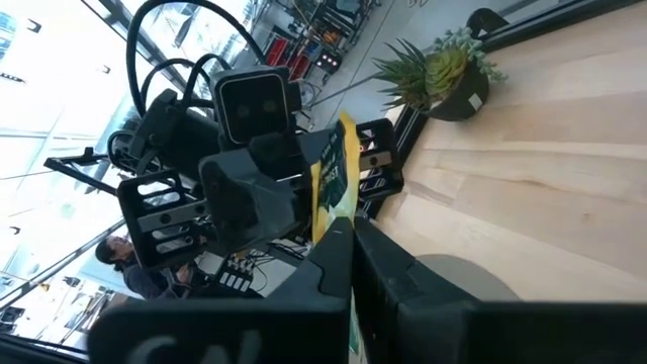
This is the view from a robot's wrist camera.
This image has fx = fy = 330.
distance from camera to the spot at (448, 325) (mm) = 43
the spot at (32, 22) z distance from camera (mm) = 2458
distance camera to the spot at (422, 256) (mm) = 410
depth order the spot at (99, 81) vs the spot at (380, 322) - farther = spot at (99, 81)
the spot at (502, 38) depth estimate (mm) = 453
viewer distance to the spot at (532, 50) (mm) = 405
